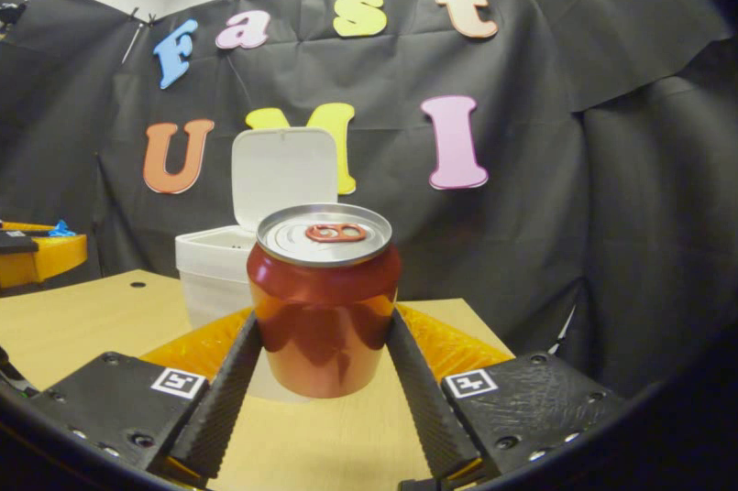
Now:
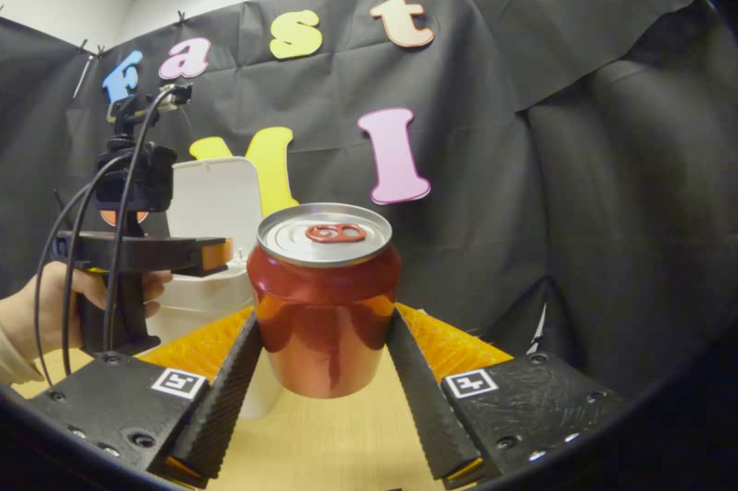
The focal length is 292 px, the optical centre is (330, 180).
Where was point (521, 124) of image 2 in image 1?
[576, 124]
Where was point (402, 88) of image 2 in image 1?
[466, 77]
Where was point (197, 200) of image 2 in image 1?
[264, 169]
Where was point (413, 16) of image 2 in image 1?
[477, 8]
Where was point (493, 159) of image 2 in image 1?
[547, 156]
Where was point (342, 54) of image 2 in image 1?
[406, 37]
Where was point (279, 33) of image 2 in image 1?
[342, 11]
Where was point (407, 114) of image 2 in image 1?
[470, 102]
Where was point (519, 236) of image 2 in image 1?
[562, 235]
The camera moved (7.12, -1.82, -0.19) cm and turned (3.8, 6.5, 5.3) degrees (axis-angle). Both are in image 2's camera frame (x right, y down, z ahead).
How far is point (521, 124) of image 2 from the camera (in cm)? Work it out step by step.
Match in image 1: (576, 124)
Lens distortion: too large to triangulate
Depth ~ 71.2 cm
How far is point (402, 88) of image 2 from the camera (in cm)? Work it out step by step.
Match in image 1: (466, 77)
Lens distortion: too large to triangulate
Depth ~ 82.9 cm
